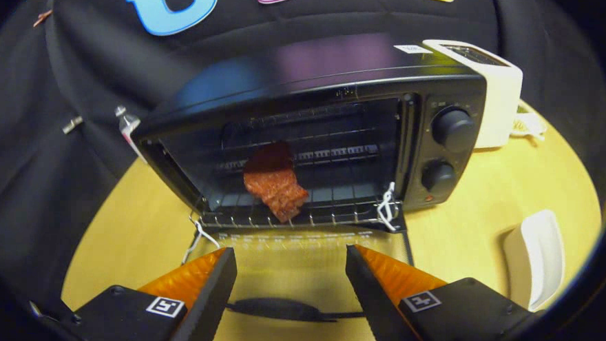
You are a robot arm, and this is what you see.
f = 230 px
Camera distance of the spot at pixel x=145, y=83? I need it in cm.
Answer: approximately 58.2 cm
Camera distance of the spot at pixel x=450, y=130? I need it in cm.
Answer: approximately 14.7 cm
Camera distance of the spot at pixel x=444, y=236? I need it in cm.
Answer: approximately 21.7 cm
